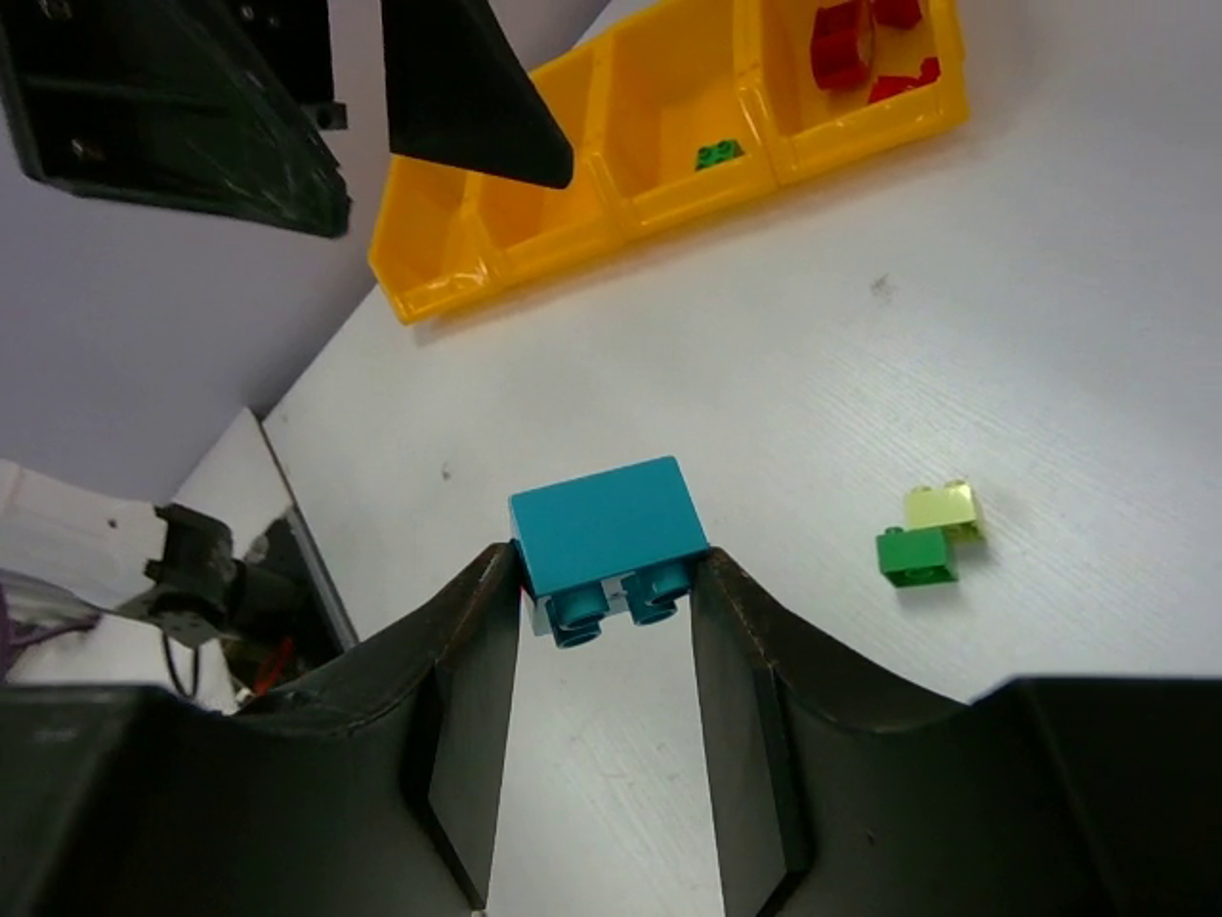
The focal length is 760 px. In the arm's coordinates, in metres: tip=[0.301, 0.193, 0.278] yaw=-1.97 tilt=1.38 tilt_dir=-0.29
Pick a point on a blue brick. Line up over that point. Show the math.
Blue brick: pixel (613, 539)
Where the gripper would land: (604, 560)
Offset right in the picture ≈ 0.011 m
Offset up in the picture ≈ -0.003 m
Picture right, in the arm's axes = (cos(yaw), sin(yaw)) = (cos(-1.97), sin(-1.97)) = (-0.389, -0.921)
Picture up, in the arm's axes = (-sin(yaw), cos(yaw)) = (0.921, -0.389)
Move = offset right · picture right + offset up · picture up = 0.011 · (-0.389, -0.921) + (-0.003) · (0.921, -0.389) = (-0.007, -0.009) m
New position = tip + move = (0.301, 0.193) + (-0.007, -0.009) = (0.294, 0.184) m
Distance to move = √((-0.007)² + (-0.009)²) = 0.011 m
Already lined up (within 0.02 m)? 0.011 < 0.02, so yes
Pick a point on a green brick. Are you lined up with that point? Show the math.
Green brick: pixel (913, 558)
Where the gripper would land: (604, 560)
Offset right in the picture ≈ 0.021 m
Offset up in the picture ≈ 0.075 m
Picture right, in the arm's axes = (cos(yaw), sin(yaw)) = (cos(-1.97), sin(-1.97)) = (-0.389, -0.921)
Picture up, in the arm's axes = (-sin(yaw), cos(yaw)) = (0.921, -0.389)
Move = offset right · picture right + offset up · picture up = 0.021 · (-0.389, -0.921) + 0.075 · (0.921, -0.389) = (0.061, -0.049) m
New position = tip + move = (0.301, 0.193) + (0.061, -0.049) = (0.362, 0.144) m
Distance to move = √(0.061² + (-0.049)²) = 0.078 m
Lined up (within 0.02 m)? 0.078 ≥ 0.02, so no
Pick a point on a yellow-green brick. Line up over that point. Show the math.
Yellow-green brick: pixel (948, 507)
Where the gripper would land: (604, 560)
Offset right in the picture ≈ 0.042 m
Offset up in the picture ≈ 0.098 m
Picture right, in the arm's axes = (cos(yaw), sin(yaw)) = (cos(-1.97), sin(-1.97)) = (-0.389, -0.921)
Picture up, in the arm's axes = (-sin(yaw), cos(yaw)) = (0.921, -0.389)
Move = offset right · picture right + offset up · picture up = 0.042 · (-0.389, -0.921) + 0.098 · (0.921, -0.389) = (0.074, -0.077) m
New position = tip + move = (0.301, 0.193) + (0.074, -0.077) = (0.375, 0.116) m
Distance to move = √(0.074² + (-0.077)²) = 0.107 m
Already lined up (within 0.02 m)? 0.107 ≥ 0.02, so no
